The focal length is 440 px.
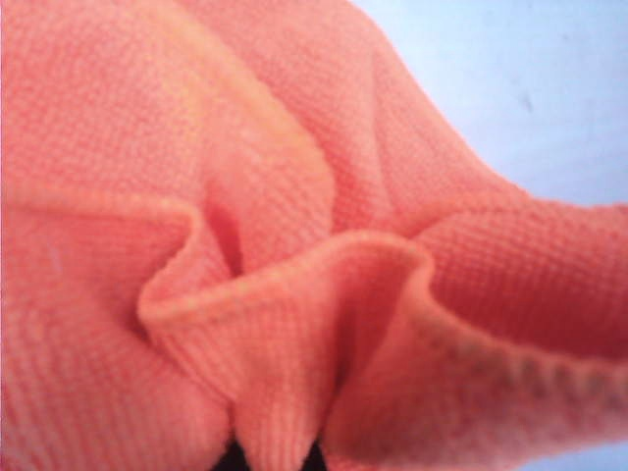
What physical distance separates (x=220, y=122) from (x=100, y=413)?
52 mm

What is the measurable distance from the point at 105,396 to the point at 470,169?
84 millimetres

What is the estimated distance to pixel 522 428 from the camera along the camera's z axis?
6.2 cm

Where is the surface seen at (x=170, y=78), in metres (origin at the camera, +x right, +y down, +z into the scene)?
(-0.028, -0.030, 0.084)

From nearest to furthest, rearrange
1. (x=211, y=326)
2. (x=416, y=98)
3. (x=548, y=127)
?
(x=211, y=326) → (x=416, y=98) → (x=548, y=127)

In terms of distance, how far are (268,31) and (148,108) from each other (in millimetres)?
29

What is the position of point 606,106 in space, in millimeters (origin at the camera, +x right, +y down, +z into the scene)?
(79, -36, 124)

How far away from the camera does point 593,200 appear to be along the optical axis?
4.90 inches

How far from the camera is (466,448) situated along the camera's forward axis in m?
0.066

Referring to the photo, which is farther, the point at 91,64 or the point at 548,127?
the point at 548,127

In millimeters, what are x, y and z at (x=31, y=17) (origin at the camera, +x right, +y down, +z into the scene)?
(-52, -39, 79)

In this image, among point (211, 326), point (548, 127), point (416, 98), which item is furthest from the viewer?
point (548, 127)

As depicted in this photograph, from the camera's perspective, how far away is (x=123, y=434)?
65mm

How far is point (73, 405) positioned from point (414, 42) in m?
0.102

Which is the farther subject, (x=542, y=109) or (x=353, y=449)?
(x=542, y=109)

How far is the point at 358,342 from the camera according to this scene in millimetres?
82

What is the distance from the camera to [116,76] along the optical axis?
8.2 centimetres

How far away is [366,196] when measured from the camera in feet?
0.302

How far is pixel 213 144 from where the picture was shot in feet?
0.276

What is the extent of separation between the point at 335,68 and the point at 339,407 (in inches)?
2.60

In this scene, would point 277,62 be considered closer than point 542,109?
Yes

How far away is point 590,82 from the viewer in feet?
0.400

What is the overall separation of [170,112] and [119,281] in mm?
33
